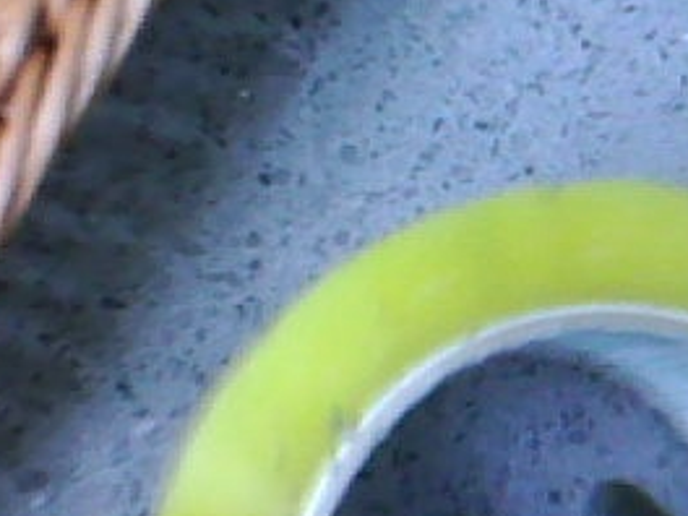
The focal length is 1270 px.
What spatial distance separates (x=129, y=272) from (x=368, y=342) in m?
0.069

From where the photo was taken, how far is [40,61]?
0.154 metres

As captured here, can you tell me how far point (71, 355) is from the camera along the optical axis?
0.212 metres

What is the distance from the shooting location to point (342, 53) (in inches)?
8.77

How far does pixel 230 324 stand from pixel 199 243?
1.5 cm

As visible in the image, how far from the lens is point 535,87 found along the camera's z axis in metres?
0.223

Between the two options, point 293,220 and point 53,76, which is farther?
point 293,220

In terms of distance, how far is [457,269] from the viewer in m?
0.163

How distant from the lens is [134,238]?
0.709 ft

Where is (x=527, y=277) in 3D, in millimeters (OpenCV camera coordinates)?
(23, 2, 162)

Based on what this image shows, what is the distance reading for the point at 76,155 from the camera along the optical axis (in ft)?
0.714

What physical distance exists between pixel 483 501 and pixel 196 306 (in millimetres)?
57

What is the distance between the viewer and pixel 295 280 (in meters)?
0.216

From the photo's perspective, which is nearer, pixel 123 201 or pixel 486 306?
pixel 486 306

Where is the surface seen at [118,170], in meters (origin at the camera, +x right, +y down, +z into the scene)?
(-0.039, -0.015, 0.218)

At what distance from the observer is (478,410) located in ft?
0.700

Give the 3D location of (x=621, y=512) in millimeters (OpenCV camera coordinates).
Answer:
(23, 21, 106)

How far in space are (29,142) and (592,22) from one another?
112mm

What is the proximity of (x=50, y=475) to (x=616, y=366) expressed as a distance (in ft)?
0.307

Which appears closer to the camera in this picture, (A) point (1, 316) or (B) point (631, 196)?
(B) point (631, 196)
